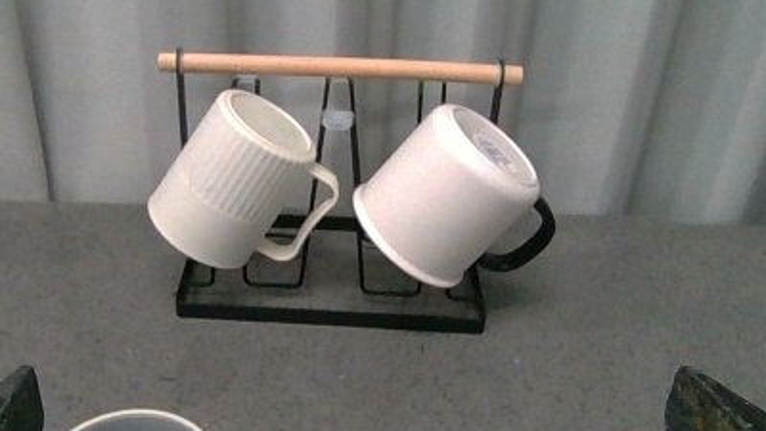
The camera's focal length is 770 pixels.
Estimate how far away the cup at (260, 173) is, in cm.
52.5
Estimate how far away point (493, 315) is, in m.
0.566
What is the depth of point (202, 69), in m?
0.536
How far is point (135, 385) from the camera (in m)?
0.501
